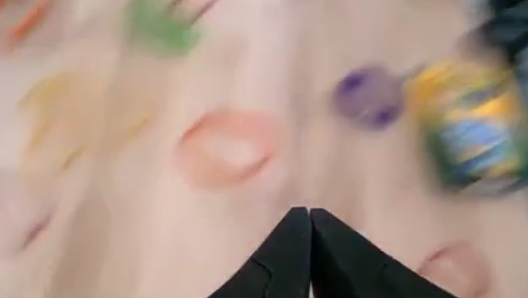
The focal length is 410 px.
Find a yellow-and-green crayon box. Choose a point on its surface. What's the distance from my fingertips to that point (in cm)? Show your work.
Where the fingertips would meet: pixel (311, 230), depth ≈ 11.0 cm
Yellow-and-green crayon box: pixel (465, 102), depth ≈ 32.7 cm
Forward = object depth - fingertip depth = 32.7 - 11.0 = 21.7 cm
Right of the fingertips ≈ 14.4 cm
Down from the fingertips ≈ -6.4 cm
Total distance = √(forward² + right² + down²) = √(21.7² + 14.4² + (-6.4)²) = 26.8 cm
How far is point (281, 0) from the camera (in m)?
0.382
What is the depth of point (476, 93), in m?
0.335
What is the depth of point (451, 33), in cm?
40.6
